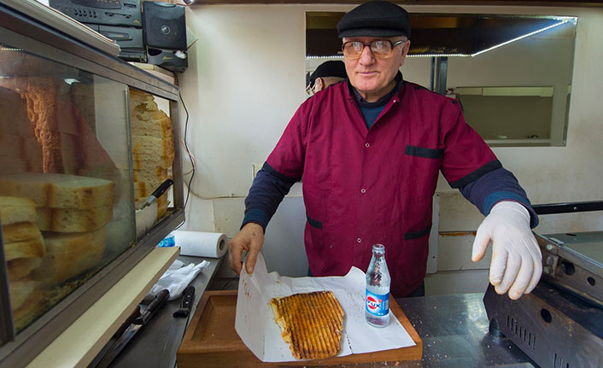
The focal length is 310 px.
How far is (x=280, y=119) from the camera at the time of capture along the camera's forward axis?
87.4 inches

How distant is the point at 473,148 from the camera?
56.2 inches

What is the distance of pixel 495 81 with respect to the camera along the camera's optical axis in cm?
366

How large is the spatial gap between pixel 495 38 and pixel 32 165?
2.98m

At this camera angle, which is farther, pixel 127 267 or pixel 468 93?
pixel 468 93

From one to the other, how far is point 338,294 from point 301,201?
1.15 metres

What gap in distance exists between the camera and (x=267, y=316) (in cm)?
100

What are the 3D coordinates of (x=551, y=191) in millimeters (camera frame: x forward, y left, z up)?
(2453, -1952, -60)

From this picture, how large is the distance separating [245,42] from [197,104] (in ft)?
1.74

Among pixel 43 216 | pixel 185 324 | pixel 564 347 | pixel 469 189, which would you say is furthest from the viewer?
pixel 469 189

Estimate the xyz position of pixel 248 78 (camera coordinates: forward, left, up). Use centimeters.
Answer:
(216, 36, 73)

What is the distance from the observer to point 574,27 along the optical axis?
7.69 ft

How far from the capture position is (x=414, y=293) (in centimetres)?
160

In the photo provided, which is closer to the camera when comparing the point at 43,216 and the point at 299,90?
the point at 43,216

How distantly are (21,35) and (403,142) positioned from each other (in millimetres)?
1347

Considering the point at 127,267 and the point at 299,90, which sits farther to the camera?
the point at 299,90

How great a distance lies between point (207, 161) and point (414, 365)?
178 centimetres

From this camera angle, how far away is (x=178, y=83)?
213 centimetres

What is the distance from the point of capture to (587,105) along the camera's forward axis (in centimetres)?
239

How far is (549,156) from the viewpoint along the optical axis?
2.43 meters

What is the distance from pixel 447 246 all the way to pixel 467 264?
0.22 meters

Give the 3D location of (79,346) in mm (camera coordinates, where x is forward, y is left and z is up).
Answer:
(583, 412, -301)

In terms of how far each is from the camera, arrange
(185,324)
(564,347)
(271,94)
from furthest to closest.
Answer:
1. (271,94)
2. (185,324)
3. (564,347)
